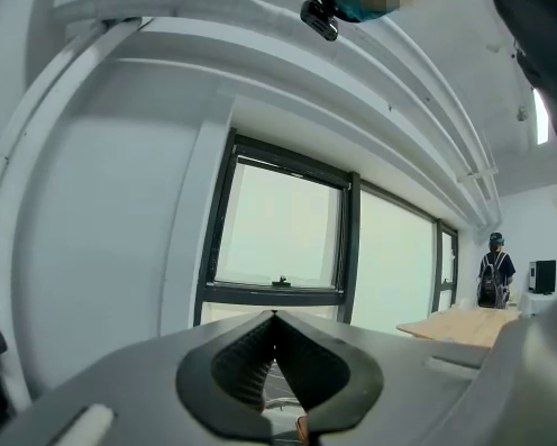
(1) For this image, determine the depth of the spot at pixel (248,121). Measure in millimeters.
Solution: 857 mm or so.
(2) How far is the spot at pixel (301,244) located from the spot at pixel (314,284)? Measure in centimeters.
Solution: It comes to 29.1 cm.
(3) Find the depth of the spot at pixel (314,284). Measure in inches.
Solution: The camera is 42.5 in from the spot at pixel (314,284).
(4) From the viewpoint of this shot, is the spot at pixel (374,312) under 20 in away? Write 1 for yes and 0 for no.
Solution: 0
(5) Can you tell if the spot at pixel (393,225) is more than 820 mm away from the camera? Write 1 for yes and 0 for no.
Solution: 1
